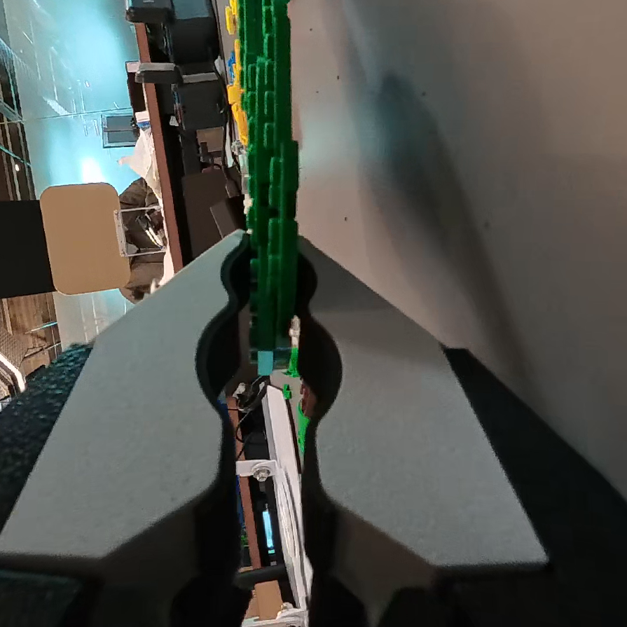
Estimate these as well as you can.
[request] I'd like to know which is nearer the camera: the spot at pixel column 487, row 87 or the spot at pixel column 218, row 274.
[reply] spot at pixel column 487, row 87
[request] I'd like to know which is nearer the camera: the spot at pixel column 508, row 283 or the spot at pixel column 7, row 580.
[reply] spot at pixel column 7, row 580
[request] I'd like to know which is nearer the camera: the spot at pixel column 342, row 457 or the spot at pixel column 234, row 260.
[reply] spot at pixel column 342, row 457
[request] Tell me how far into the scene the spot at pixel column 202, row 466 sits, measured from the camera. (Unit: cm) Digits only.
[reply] 7.4
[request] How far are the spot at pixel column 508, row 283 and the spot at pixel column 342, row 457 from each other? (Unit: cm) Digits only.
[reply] 4.0
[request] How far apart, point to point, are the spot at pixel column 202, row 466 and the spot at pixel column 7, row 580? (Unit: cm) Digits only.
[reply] 2.5
